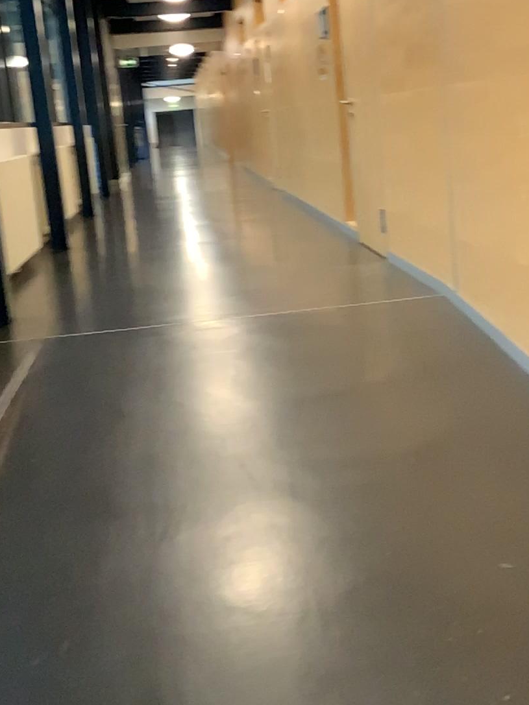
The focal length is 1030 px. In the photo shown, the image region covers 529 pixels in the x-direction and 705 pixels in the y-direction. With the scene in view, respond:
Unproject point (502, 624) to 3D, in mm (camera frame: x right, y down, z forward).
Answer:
(566, 643, 2496)

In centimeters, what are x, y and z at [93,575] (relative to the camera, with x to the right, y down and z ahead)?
(-46, 60, 288)

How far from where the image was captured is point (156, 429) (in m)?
3.86

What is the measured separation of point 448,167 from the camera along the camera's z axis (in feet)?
15.2

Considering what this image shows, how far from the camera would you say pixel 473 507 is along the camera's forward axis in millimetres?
3080

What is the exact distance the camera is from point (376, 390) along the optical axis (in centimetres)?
412

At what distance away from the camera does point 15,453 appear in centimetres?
372

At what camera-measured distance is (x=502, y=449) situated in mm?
3489

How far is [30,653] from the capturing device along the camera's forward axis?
255 centimetres

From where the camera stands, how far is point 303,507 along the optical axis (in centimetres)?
317

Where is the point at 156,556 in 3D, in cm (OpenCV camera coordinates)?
(-30, 57, 296)

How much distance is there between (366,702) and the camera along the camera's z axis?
2.27m
